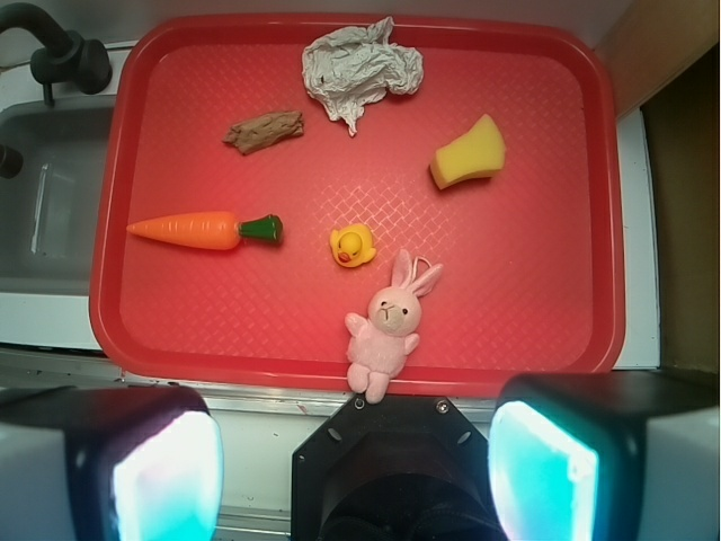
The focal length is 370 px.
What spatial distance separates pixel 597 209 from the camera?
0.28 m

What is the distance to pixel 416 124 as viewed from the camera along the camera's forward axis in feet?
0.98

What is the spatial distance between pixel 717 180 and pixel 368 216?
0.812ft

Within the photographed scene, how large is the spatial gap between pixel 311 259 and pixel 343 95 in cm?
13.2

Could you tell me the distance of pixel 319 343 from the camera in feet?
0.93

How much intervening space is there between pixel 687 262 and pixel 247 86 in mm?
375

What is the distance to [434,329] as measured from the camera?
0.28 metres

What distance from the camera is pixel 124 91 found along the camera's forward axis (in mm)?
293

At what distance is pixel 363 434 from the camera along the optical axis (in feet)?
0.85

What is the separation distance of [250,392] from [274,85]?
25.0 cm

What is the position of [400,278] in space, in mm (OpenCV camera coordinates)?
(43, 2, 276)

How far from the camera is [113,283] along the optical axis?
0.943 feet

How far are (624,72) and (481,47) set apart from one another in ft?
0.39

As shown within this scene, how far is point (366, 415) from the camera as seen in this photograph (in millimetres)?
263

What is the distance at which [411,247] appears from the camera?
0.944 ft

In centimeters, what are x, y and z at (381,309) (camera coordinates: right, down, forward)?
(2.7, 2.4, 26.3)

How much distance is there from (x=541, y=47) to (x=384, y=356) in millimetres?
286

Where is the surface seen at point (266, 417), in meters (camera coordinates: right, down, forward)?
(-0.058, 0.108, 0.282)
